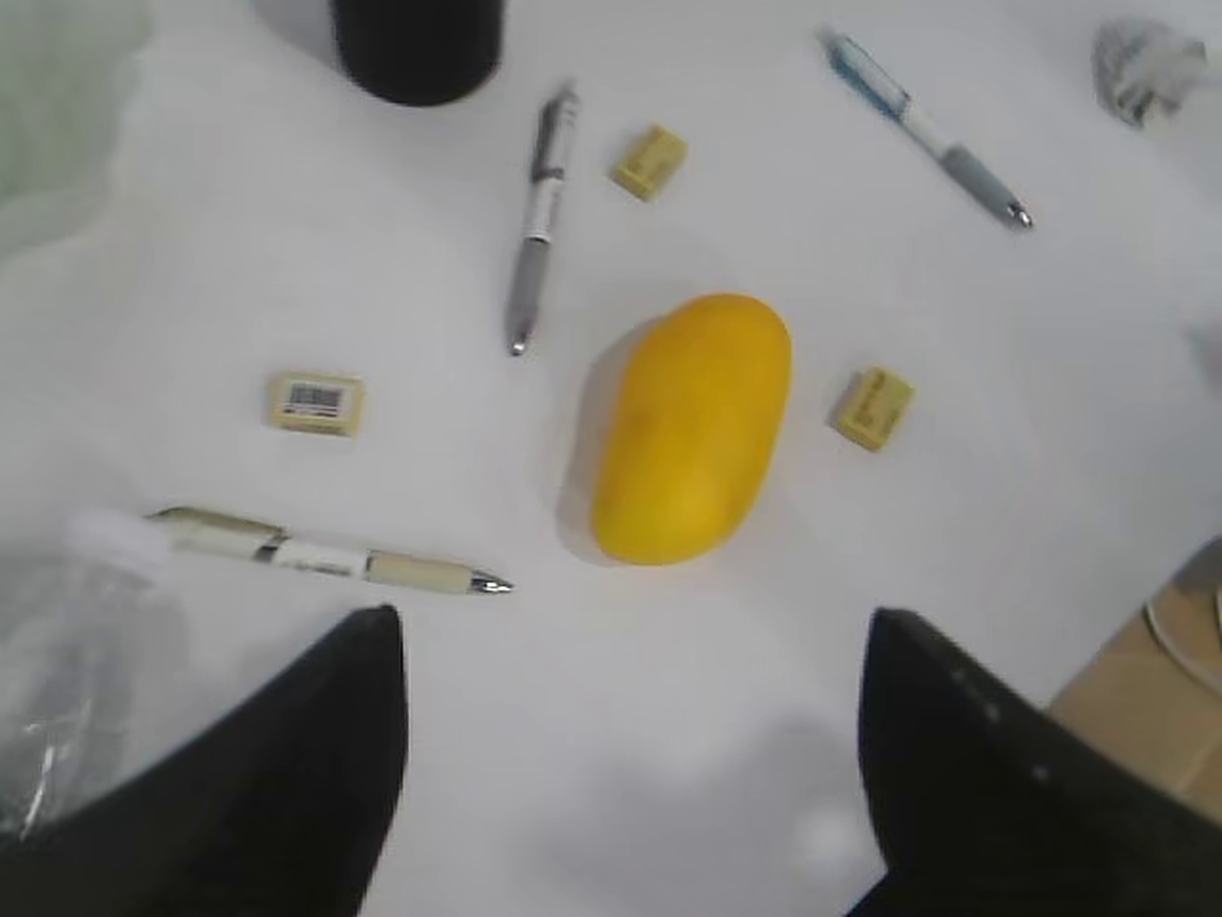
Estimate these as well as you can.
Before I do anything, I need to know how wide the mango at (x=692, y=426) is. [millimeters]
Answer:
Approximately 63 millimeters.
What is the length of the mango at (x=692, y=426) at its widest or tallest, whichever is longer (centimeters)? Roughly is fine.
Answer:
Approximately 11 centimeters.
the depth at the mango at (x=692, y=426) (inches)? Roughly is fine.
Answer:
Approximately 13 inches.
